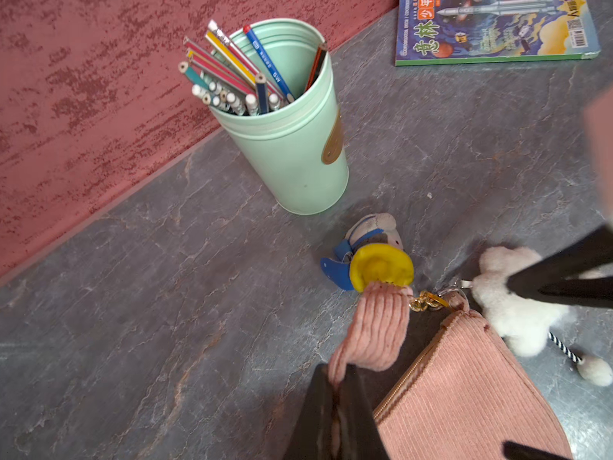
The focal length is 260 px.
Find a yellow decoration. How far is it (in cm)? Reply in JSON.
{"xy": [380, 262], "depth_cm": 22.3}
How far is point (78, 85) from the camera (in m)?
0.29
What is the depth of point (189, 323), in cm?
30.1
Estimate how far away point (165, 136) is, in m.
0.39
